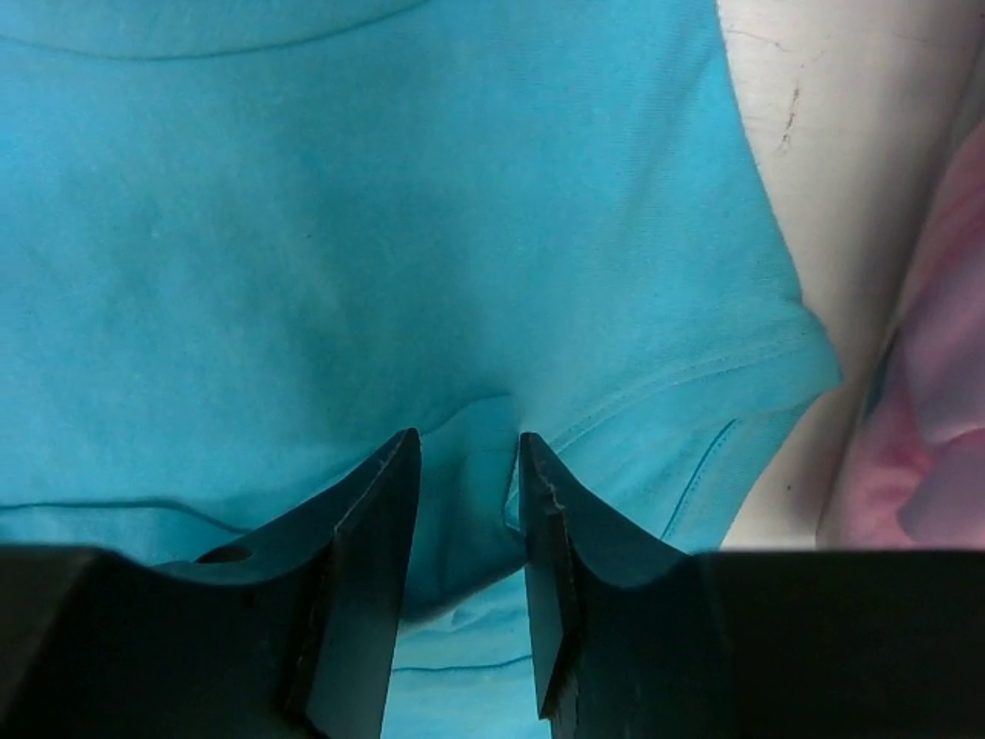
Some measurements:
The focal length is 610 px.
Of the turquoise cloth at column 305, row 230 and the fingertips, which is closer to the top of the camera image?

The turquoise cloth at column 305, row 230

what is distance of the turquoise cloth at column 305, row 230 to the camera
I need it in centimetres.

13 cm

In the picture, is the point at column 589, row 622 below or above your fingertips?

Below

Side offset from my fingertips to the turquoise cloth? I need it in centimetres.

Left: 4 cm

